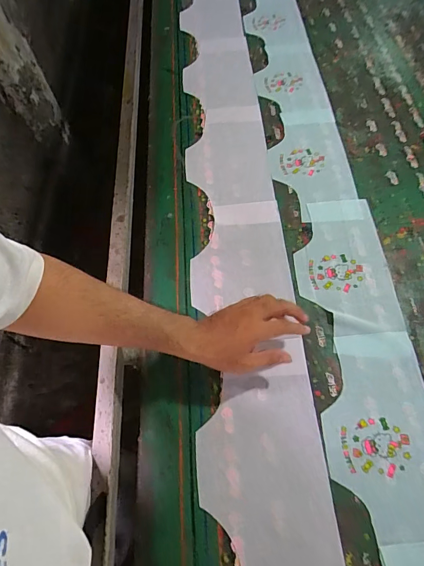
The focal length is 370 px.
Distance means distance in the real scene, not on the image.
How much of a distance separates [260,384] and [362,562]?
23.7cm

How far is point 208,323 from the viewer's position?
1.635ft

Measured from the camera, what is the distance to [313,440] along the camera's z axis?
0.50 metres

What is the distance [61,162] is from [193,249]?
1122 mm

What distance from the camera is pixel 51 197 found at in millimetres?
1456

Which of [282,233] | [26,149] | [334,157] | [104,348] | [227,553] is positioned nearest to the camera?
[227,553]

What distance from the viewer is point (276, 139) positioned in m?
0.79

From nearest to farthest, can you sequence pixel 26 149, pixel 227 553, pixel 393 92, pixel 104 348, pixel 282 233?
1. pixel 227 553
2. pixel 104 348
3. pixel 282 233
4. pixel 393 92
5. pixel 26 149

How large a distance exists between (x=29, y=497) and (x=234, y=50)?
3.539 feet

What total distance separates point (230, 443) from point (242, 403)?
0.06 meters

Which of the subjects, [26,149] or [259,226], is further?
[26,149]

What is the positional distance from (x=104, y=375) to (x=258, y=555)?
1.032 ft

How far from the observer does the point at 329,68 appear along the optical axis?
93.2 cm

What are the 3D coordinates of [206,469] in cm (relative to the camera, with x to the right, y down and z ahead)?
(-0.7, 24.9, 48.9)

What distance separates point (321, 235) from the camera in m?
0.66

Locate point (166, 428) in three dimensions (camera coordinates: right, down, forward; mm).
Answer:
(-64, 205, 517)

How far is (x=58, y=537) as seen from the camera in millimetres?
324

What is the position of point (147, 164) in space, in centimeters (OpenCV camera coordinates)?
(-13.7, -24.9, 77.1)

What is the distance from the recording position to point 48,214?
1.46m

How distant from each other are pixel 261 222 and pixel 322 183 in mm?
164

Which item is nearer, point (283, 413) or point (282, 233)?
point (283, 413)

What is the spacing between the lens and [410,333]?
57.3 centimetres

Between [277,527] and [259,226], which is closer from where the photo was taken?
[277,527]
